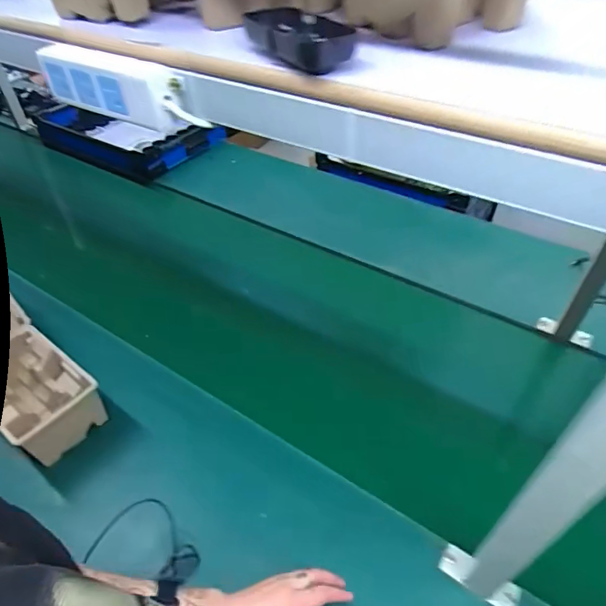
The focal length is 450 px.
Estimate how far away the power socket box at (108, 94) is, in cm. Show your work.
Edges: (38, 65), (180, 102)
Real size ≈ 14.3 cm
Apparent size = √((180 - 38)² + (102 - 65)²) = 147 px
Depth = focal length × real size / apparent size = 450 × 14.3 / 147 = 43.8 cm
